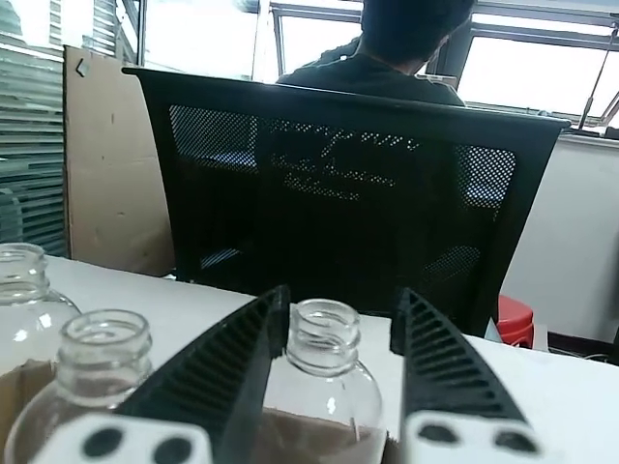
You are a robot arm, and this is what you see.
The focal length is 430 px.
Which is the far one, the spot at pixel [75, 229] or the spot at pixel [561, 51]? The spot at pixel [561, 51].
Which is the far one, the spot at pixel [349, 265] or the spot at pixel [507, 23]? The spot at pixel [507, 23].
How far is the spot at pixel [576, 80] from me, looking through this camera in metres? 2.01 m.
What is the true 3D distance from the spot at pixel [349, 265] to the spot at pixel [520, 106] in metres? 1.93 m.
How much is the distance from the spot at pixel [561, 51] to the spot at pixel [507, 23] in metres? 0.28 m.
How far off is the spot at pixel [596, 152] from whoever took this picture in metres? 1.91 m.
